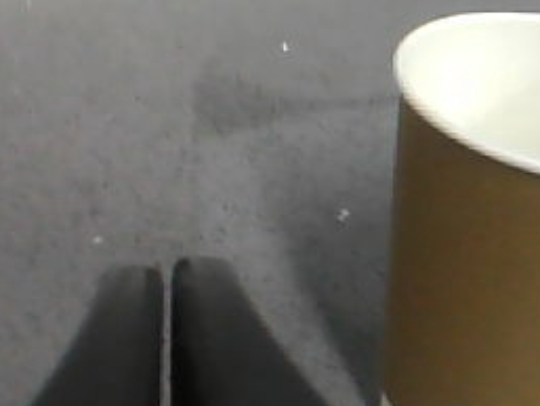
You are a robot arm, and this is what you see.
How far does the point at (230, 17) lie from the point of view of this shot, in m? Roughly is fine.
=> Its depth is about 0.59 meters.
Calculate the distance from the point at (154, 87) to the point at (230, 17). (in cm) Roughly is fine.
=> Straight line: 9 centimeters.
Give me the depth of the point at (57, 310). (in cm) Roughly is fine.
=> The point at (57, 310) sits about 38 centimeters away.
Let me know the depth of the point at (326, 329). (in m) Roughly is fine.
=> About 0.39 meters.
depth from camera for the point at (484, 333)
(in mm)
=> I'd say 304 millimeters.
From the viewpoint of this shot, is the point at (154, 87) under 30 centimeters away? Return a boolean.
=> False
